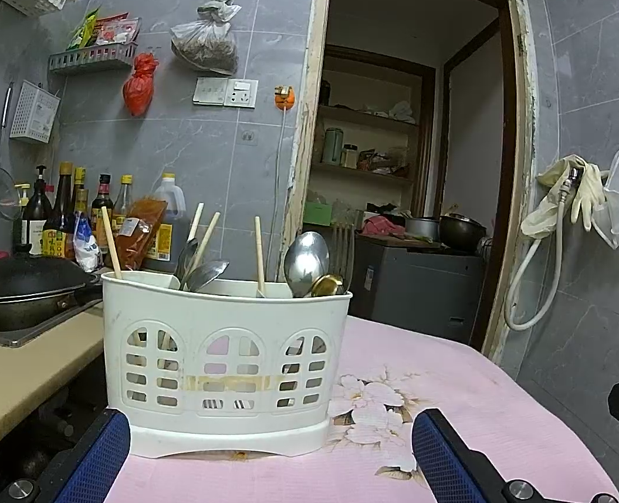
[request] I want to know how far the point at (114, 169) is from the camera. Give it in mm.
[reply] 920 millimeters
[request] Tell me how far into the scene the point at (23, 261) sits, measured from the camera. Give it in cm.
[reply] 49.5 centimeters
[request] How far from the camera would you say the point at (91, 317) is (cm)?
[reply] 46.2 centimeters
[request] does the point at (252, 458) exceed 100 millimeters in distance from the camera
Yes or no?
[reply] Yes
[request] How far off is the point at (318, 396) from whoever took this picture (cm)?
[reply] 26.4 centimeters
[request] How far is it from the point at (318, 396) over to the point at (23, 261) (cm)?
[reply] 57.5 centimeters
